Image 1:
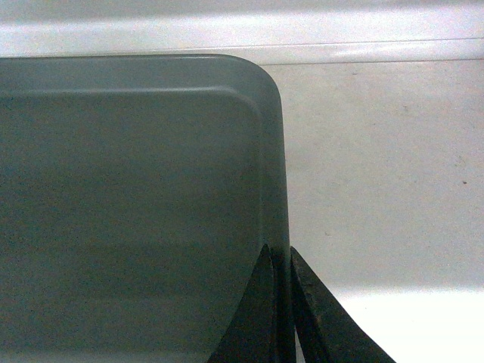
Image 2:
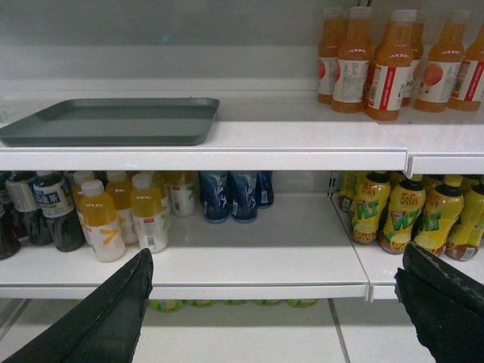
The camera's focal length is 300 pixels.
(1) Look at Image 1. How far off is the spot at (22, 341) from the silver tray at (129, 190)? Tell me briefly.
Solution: The distance is about 60 mm.
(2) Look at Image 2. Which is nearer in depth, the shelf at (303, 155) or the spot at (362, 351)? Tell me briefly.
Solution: Pretty sure it's the shelf at (303, 155).
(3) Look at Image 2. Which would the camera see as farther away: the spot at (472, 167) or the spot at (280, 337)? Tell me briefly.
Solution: The spot at (280, 337) is further.
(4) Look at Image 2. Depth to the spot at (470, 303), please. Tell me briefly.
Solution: 74 mm.
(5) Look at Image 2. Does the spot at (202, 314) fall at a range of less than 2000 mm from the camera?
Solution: yes
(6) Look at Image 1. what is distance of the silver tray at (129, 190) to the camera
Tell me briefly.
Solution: Maybe 124 mm.
